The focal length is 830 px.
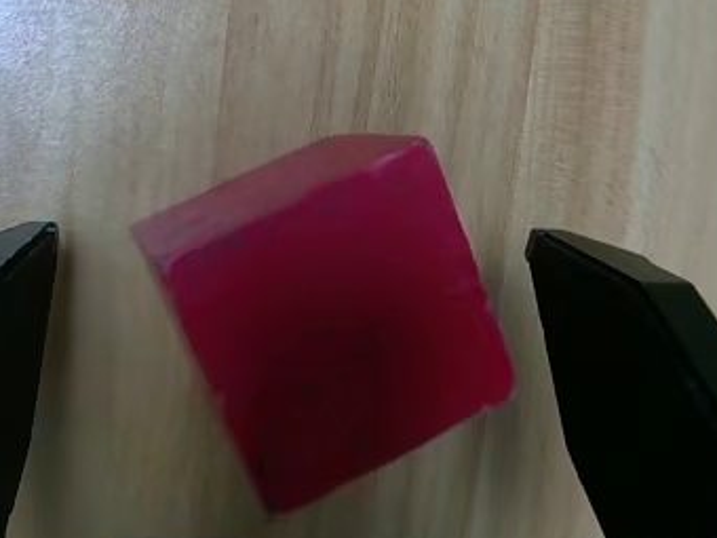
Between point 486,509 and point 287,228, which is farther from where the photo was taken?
point 486,509

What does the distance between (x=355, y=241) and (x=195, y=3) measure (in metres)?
0.054

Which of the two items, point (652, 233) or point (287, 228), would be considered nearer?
point (287, 228)

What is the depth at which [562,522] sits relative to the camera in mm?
176

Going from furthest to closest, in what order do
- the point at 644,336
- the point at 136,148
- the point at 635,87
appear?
the point at 635,87 → the point at 136,148 → the point at 644,336

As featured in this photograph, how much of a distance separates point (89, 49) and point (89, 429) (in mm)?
64

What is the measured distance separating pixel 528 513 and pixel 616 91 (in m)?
0.083

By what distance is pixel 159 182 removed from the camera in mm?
137

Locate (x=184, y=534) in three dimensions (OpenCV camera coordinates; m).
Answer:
(-0.031, 0.047, 0.148)

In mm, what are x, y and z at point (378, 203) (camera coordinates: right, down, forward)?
(2, -9, 111)

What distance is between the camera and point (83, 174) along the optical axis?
13.2 cm

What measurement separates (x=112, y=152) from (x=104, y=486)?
0.189ft

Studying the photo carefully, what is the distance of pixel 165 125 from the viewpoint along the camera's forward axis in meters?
0.136

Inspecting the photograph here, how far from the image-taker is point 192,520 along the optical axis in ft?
0.486

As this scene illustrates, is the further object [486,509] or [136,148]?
[486,509]

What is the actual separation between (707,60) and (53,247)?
0.130 metres

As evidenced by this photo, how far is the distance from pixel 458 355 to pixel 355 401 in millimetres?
16

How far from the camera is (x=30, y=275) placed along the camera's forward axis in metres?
0.110

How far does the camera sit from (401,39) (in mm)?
149

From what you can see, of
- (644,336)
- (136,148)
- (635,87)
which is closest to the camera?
(644,336)

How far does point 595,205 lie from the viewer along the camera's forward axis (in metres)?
0.168

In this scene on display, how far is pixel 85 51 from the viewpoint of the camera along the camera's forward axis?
5.12 inches

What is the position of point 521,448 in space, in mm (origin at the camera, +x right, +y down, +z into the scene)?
(31, 34, 169)
